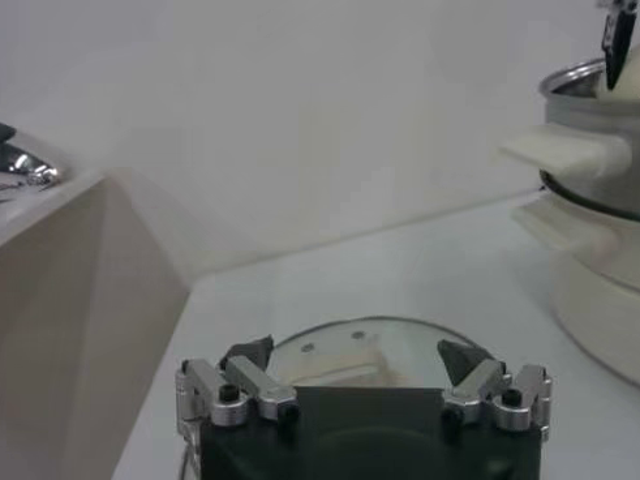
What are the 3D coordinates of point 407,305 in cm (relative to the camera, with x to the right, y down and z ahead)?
(10.1, 7.6, 48.9)

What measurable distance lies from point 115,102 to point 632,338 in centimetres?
64.8

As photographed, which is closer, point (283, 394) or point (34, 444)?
point (283, 394)

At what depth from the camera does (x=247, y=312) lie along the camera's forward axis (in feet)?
1.855

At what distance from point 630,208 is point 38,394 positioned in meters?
0.940

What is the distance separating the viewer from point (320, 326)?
0.486 meters

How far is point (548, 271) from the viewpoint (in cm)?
47.3

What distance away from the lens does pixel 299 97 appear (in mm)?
605

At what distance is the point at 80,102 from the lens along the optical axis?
0.601 meters

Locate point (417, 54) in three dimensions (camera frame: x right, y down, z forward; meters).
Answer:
(0.135, -0.255, 0.583)

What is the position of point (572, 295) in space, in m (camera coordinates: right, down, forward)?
(0.216, 0.047, 0.353)

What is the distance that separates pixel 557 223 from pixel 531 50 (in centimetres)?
39.2

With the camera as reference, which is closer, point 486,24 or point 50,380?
point 486,24

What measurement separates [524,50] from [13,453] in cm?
113.9

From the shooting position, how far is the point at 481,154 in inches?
25.34

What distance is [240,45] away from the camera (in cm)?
57.5

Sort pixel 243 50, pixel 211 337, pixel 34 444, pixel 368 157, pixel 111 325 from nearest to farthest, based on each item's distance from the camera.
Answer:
pixel 211 337 → pixel 243 50 → pixel 368 157 → pixel 111 325 → pixel 34 444

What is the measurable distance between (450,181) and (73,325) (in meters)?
0.670

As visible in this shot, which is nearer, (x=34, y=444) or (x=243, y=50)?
(x=243, y=50)

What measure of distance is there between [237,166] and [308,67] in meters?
0.174

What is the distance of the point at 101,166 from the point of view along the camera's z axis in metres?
0.638

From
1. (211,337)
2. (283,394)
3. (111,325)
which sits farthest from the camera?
(111,325)

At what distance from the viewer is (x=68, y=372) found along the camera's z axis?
78.3cm
